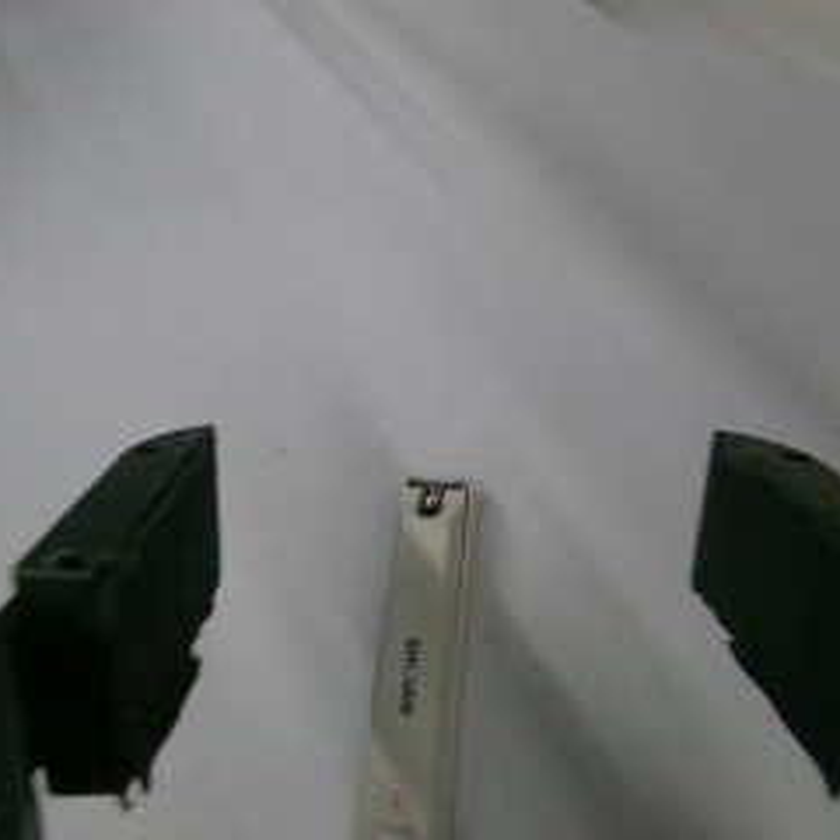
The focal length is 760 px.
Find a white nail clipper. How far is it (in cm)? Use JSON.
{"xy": [425, 666], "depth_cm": 13.1}
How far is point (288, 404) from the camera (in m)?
0.157
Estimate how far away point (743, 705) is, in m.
0.120
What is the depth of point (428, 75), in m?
0.187
